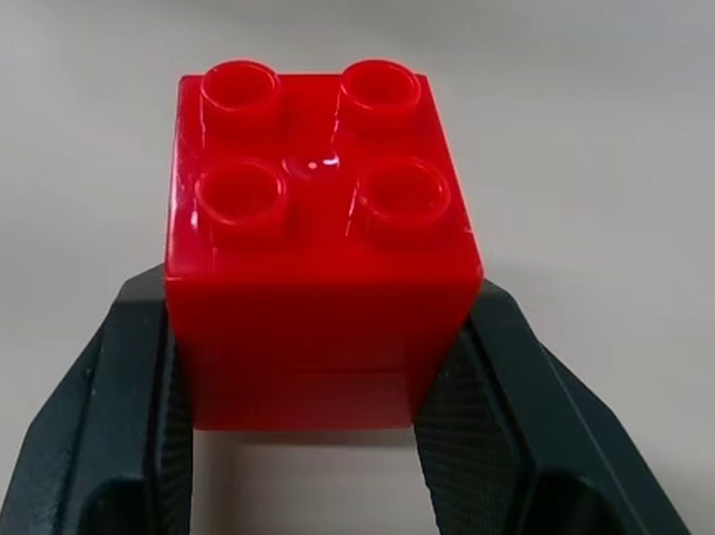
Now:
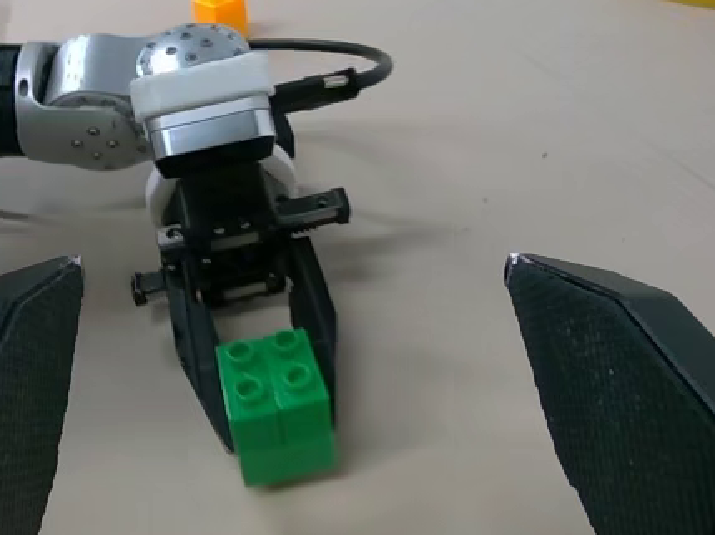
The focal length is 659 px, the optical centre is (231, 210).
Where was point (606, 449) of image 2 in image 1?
on the gripper
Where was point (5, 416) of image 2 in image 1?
on the gripper
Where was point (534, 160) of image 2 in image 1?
out of view
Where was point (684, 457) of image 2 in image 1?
on the gripper
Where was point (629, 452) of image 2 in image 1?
on the gripper
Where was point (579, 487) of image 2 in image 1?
on the gripper
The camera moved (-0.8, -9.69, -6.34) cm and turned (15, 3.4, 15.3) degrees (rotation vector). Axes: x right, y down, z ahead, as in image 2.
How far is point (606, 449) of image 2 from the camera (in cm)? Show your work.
Same point in image 1: it moves with the camera, so can't triangulate
Depth by eye: about 7.5 cm
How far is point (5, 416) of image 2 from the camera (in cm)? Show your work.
Same point in image 1: it moves with the camera, so can't triangulate
Depth by eye: about 7.0 cm
